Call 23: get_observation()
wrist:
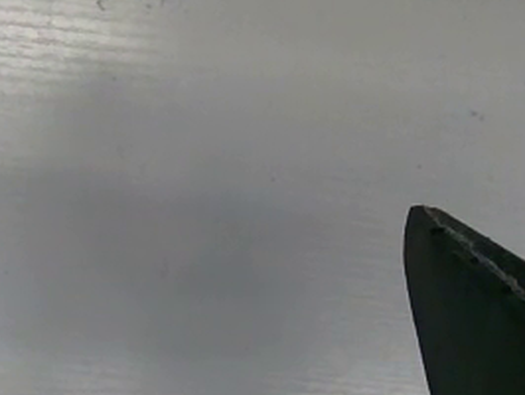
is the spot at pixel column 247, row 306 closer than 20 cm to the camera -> No.
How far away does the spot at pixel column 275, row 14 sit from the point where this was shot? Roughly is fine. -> Maybe 31 cm.
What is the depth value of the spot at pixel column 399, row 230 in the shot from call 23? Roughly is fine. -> Somewhere near 34 cm.
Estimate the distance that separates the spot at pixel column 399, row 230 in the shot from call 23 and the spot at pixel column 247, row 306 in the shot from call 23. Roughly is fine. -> About 7 cm.
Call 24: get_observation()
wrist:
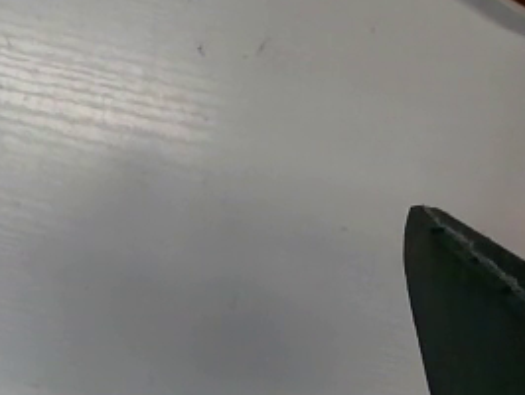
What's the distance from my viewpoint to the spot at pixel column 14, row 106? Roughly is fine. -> The depth is 32 cm.
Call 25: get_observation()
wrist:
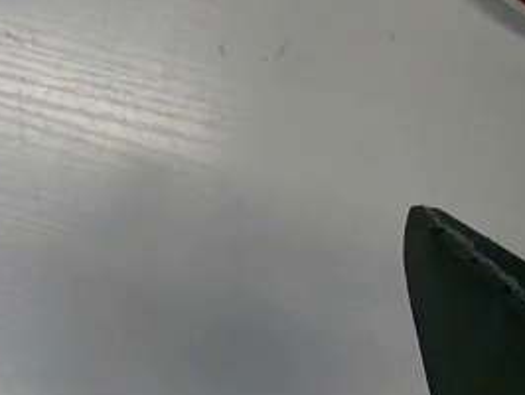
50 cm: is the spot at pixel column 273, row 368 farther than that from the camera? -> No.
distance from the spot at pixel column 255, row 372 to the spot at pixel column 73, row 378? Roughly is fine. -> Looks like 8 cm.
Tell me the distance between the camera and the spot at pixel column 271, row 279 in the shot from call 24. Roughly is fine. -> Depth: 34 cm.
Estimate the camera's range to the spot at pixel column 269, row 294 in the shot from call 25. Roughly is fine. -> About 34 cm from the camera.
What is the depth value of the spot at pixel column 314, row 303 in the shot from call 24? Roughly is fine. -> Close to 34 cm.
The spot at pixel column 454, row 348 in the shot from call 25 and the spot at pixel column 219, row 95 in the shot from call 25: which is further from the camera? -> That would be the spot at pixel column 219, row 95 in the shot from call 25.
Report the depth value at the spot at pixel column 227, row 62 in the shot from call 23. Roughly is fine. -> I'd estimate 31 cm.
